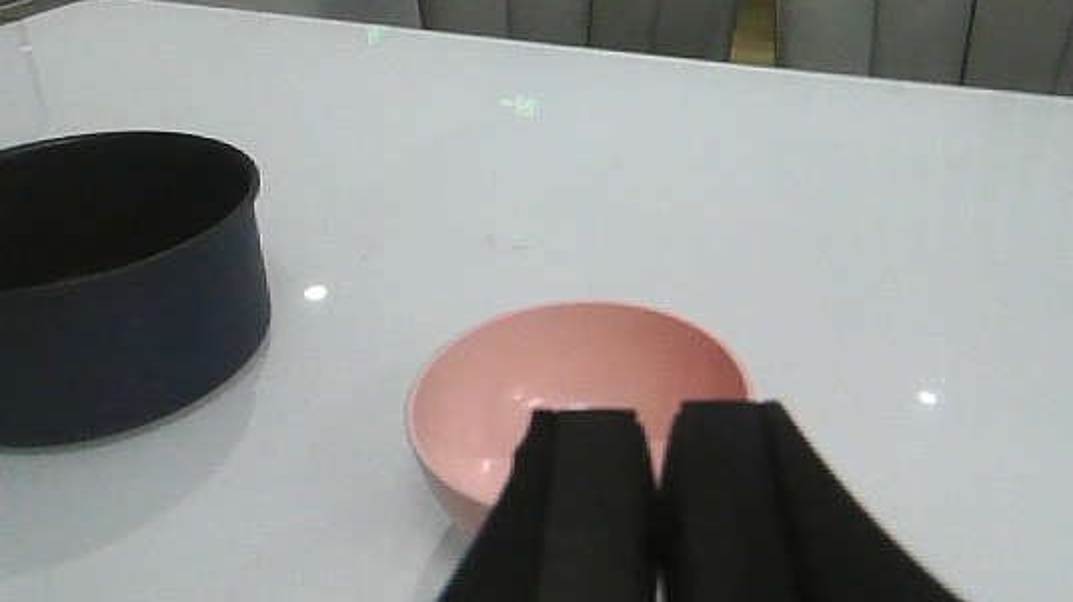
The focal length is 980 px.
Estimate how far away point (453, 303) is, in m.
0.551
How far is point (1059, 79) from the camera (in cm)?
121.4
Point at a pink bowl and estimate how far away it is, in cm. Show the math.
Location: (571, 355)
Edge pixels: (415, 449), (722, 343)
Size in the image = √((722 − 415)² + (449 − 343)²) = 325 px
Actual size ≈ 13.5 cm
Depth = focal length × actual size ÷ size in the image = 980 × 13.5 ÷ 325 = 40.7 cm
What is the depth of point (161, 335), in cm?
43.9
